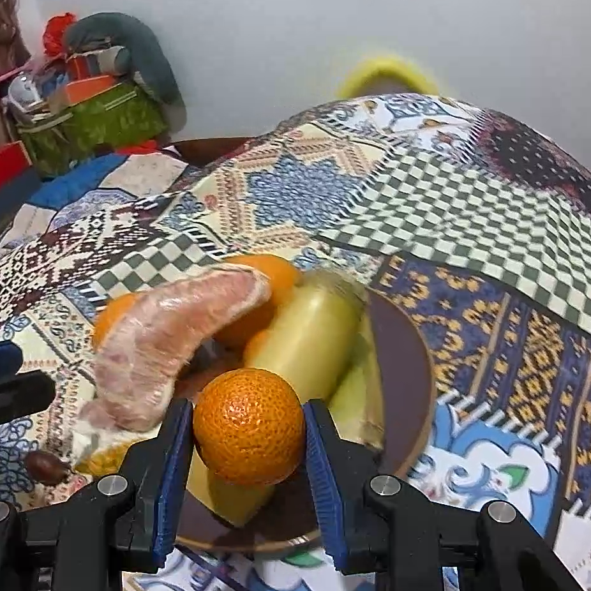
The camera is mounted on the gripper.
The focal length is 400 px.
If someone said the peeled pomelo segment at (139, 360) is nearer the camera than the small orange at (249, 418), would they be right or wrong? wrong
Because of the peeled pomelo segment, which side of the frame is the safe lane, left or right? right
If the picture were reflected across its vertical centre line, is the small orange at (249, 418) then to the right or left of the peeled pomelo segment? left
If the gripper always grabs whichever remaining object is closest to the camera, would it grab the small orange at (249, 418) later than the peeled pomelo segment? no
